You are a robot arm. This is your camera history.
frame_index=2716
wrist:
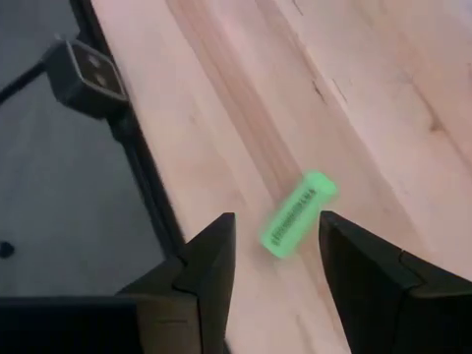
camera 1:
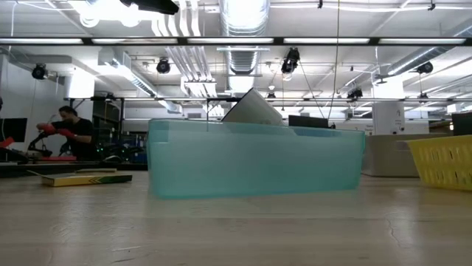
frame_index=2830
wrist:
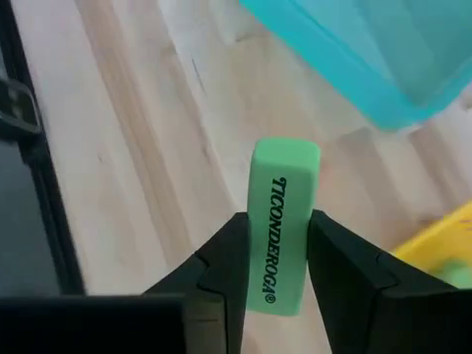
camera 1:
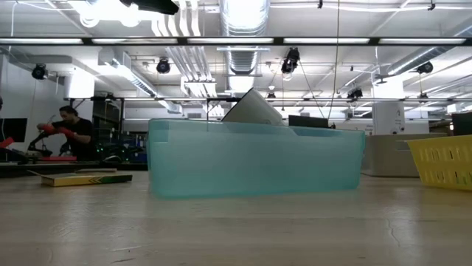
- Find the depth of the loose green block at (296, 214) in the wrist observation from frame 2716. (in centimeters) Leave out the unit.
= 20.0
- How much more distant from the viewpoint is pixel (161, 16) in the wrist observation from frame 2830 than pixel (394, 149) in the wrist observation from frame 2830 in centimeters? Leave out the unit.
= 4.7
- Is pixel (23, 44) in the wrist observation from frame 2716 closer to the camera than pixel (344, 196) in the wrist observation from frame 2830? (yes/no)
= No
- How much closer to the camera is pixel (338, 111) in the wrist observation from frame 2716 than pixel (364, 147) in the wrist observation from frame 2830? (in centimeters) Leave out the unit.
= 6.3
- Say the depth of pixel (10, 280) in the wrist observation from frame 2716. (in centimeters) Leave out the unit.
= 141.7
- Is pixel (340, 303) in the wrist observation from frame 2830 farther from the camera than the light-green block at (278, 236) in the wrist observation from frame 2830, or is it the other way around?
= light-green block at (278, 236) in the wrist observation from frame 2830
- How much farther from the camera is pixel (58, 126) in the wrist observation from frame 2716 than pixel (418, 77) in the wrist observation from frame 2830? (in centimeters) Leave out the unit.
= 117.0
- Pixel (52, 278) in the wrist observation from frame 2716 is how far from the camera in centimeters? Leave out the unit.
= 133.9
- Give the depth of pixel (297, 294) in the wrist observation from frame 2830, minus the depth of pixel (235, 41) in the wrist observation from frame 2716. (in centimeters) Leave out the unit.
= -14.2
